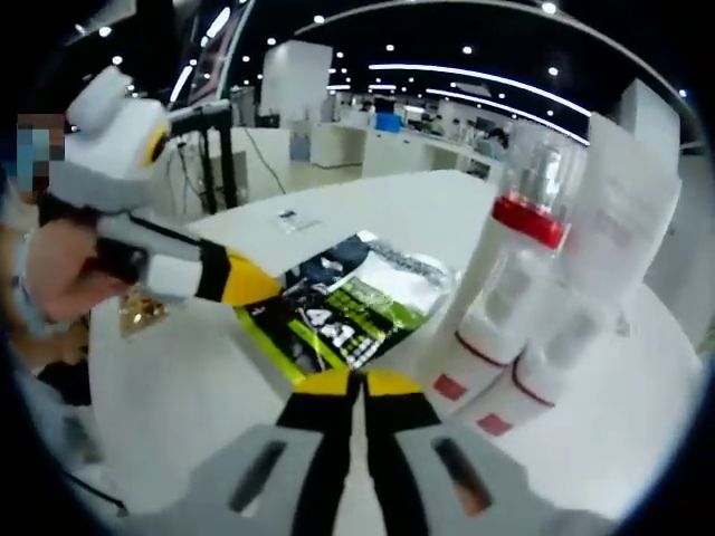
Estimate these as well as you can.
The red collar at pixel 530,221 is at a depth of 8 centimeters.
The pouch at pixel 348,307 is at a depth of 16 centimeters.
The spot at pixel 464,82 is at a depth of 325 centimeters.
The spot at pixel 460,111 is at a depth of 391 centimeters.
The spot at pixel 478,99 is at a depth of 352 centimeters.
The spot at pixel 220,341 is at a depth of 16 centimeters.
